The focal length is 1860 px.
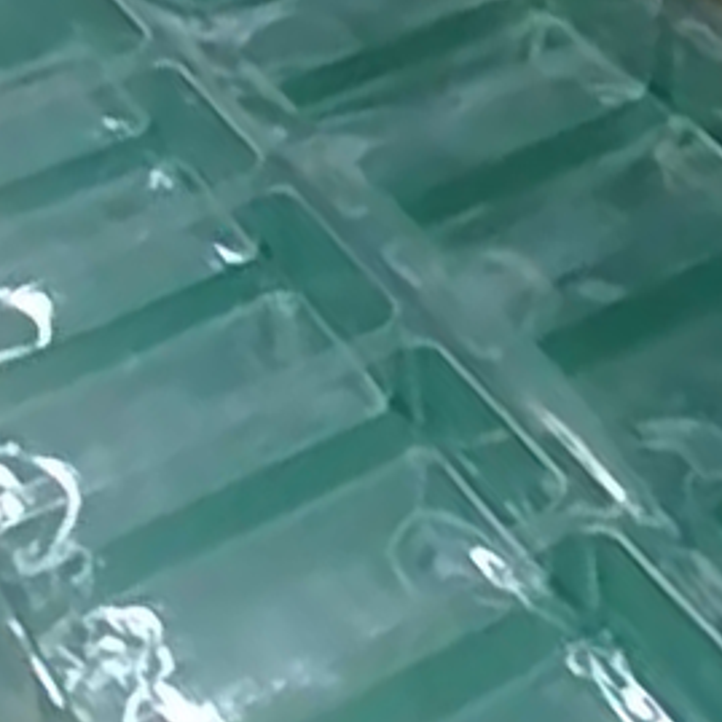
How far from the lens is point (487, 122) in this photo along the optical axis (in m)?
0.398

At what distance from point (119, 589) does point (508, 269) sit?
0.101 metres

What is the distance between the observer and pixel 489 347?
0.351 metres

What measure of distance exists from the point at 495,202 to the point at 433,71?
46mm

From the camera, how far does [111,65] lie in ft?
1.267

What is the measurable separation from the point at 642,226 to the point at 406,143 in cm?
5.5

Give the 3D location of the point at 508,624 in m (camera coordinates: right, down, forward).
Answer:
(0.024, 0.042, 0.301)

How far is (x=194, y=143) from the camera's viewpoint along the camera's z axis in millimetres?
397

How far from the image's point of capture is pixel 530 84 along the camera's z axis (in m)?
0.408

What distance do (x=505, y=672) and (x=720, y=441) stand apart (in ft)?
0.204

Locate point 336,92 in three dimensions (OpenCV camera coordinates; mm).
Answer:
(-5, -59, 407)

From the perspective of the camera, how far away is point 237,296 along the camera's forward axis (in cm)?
36.3

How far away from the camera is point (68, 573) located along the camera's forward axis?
1.034 feet

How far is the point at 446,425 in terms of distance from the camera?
13.00 inches

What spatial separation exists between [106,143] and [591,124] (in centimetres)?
10.4

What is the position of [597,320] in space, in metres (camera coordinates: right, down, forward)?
(0.045, -0.008, 0.354)

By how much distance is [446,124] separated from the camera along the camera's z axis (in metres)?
0.399

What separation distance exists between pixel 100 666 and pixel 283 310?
8.6cm
